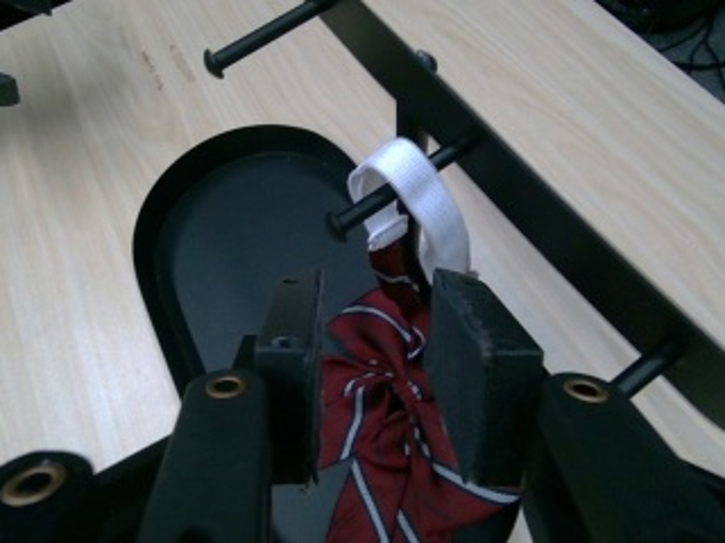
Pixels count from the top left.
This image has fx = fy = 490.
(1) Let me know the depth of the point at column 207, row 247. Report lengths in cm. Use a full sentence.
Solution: The camera sees the point at column 207, row 247 at a depth of 32.4 cm.
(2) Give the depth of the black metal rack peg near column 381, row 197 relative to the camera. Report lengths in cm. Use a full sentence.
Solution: Measured from the camera, the black metal rack peg near column 381, row 197 is 12.2 cm away.
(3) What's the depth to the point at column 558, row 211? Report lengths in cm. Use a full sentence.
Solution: The distance between the lens and the point at column 558, row 211 is 11.0 cm.
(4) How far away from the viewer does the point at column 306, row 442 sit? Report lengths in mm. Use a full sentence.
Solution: The estimated depth of the point at column 306, row 442 from the camera is 75 mm.
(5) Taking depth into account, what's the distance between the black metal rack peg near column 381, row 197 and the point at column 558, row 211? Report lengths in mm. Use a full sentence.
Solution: The vector from the black metal rack peg near column 381, row 197 to the point at column 558, row 211 has a length of 40 mm.
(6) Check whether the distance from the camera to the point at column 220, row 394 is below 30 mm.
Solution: no
